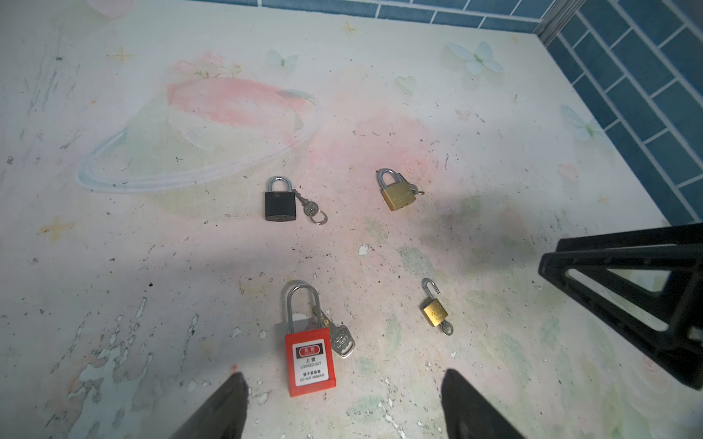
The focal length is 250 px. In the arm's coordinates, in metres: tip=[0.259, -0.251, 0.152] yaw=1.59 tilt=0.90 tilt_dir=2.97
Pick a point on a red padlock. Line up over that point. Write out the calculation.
Red padlock: pixel (308, 346)
Where the gripper would land: (303, 368)
Offset right in the picture ≈ 0.003 m
Offset up in the picture ≈ 0.015 m
Picture right, in the arm's axes = (cos(yaw), sin(yaw)) = (cos(1.59), sin(1.59)) = (-0.019, 1.000)
Picture up, in the arm's axes = (-sin(yaw), cos(yaw)) = (-1.000, -0.019)
Move = offset right · picture right + offset up · picture up = 0.003 · (-0.019, 1.000) + 0.015 · (-1.000, -0.019) = (-0.015, 0.003) m
Target = tip + move = (0.259, -0.251) + (-0.015, 0.003) = (0.244, -0.248) m
Length of the move = √((-0.015)² + 0.003²) = 0.015 m
Already lined up (within 0.02 m)? 0.015 < 0.02, so yes
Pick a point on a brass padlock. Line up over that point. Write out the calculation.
Brass padlock: pixel (435, 313)
Where the gripper would land: (303, 368)
Offset right in the picture ≈ 0.137 m
Offset up in the picture ≈ 0.046 m
Picture right, in the arm's axes = (cos(yaw), sin(yaw)) = (cos(1.59), sin(1.59)) = (-0.019, 1.000)
Picture up, in the arm's axes = (-sin(yaw), cos(yaw)) = (-1.000, -0.019)
Move = offset right · picture right + offset up · picture up = 0.137 · (-0.019, 1.000) + 0.046 · (-1.000, -0.019) = (-0.049, 0.136) m
Target = tip + move = (0.259, -0.251) + (-0.049, 0.136) = (0.210, -0.115) m
Length of the move = √((-0.049)² + 0.136²) = 0.145 m
Already lined up (within 0.02 m)? 0.145 ≥ 0.02, so no
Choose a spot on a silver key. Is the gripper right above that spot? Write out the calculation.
Silver key: pixel (342, 340)
Where the gripper would land: (303, 368)
Offset right in the picture ≈ 0.038 m
Offset up in the picture ≈ 0.020 m
Picture right, in the arm's axes = (cos(yaw), sin(yaw)) = (cos(1.59), sin(1.59)) = (-0.019, 1.000)
Picture up, in the arm's axes = (-sin(yaw), cos(yaw)) = (-1.000, -0.019)
Move = offset right · picture right + offset up · picture up = 0.038 · (-0.019, 1.000) + 0.020 · (-1.000, -0.019) = (-0.021, 0.038) m
Target = tip + move = (0.259, -0.251) + (-0.021, 0.038) = (0.238, -0.213) m
Length of the move = √((-0.021)² + 0.038²) = 0.043 m
Lined up (within 0.02 m)? 0.043 ≥ 0.02, so no
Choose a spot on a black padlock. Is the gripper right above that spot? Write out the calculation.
Black padlock: pixel (279, 200)
Where the gripper would land: (303, 368)
Offset right in the picture ≈ -0.034 m
Offset up in the picture ≈ 0.152 m
Picture right, in the arm's axes = (cos(yaw), sin(yaw)) = (cos(1.59), sin(1.59)) = (-0.019, 1.000)
Picture up, in the arm's axes = (-sin(yaw), cos(yaw)) = (-1.000, -0.019)
Move = offset right · picture right + offset up · picture up = -0.034 · (-0.019, 1.000) + 0.152 · (-1.000, -0.019) = (-0.151, -0.037) m
Target = tip + move = (0.259, -0.251) + (-0.151, -0.037) = (0.108, -0.288) m
Length of the move = √((-0.151)² + (-0.037)²) = 0.155 m
Lined up (within 0.02 m)? 0.155 ≥ 0.02, so no
